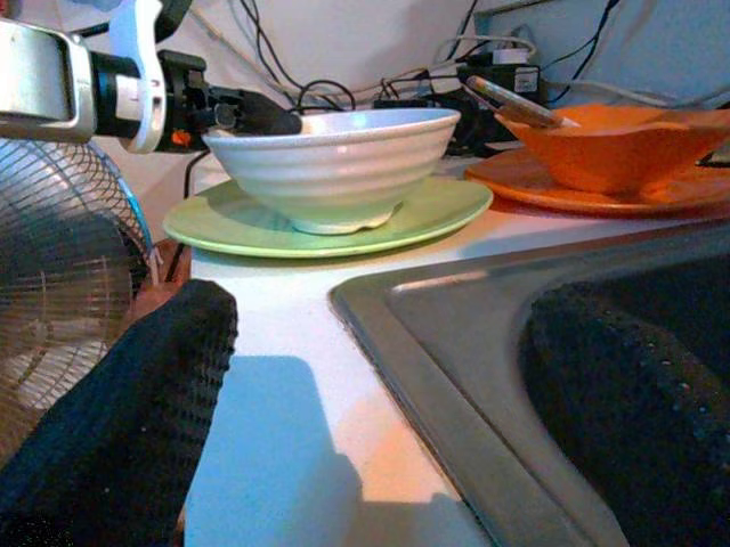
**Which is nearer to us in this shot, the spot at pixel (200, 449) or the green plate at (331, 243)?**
The spot at pixel (200, 449) is nearer.

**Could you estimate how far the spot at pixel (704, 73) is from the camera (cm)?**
Around 47.7 centimetres.

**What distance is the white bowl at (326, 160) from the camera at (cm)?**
The white bowl at (326, 160) sits about 23.7 centimetres away.

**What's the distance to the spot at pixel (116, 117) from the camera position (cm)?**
Somewhere near 27.9 centimetres.

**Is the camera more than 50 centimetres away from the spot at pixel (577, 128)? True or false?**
false

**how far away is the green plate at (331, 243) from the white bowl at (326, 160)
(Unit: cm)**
I'd say 5.3 centimetres.

